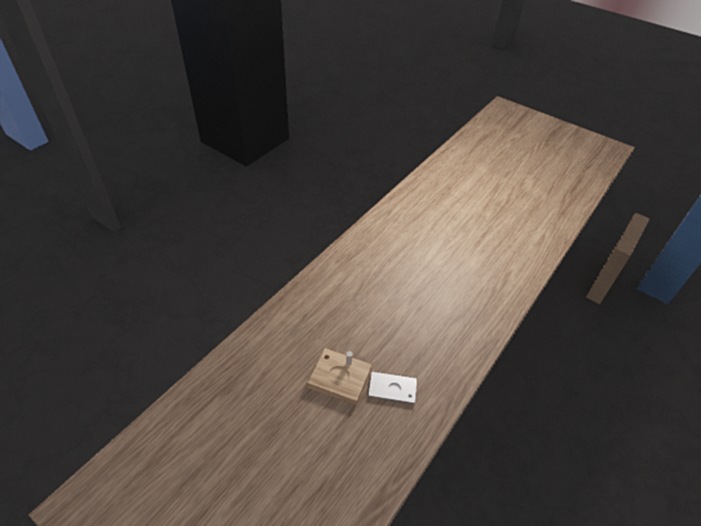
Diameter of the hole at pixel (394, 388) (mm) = 29 millimeters
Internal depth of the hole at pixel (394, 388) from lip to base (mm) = 5 millimeters
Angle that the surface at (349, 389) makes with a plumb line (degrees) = 89 degrees
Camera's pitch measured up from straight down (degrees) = 43 degrees
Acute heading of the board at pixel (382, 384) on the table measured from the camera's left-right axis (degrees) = 9 degrees
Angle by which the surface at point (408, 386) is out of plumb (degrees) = 90 degrees
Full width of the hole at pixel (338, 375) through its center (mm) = 48 millimeters
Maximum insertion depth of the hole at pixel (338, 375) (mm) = 5 millimeters
